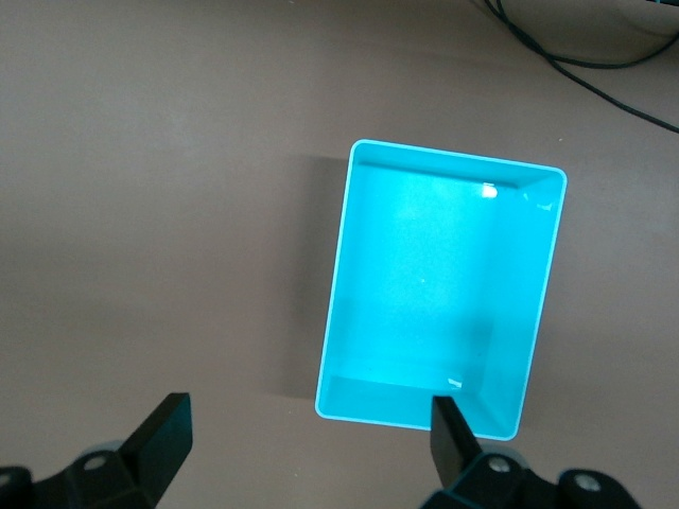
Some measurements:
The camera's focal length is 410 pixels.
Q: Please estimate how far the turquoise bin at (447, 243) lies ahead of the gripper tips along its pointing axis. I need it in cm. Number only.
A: 40
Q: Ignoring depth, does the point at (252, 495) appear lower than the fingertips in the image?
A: yes
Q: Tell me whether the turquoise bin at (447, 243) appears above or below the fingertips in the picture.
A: above
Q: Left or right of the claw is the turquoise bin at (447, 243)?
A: right
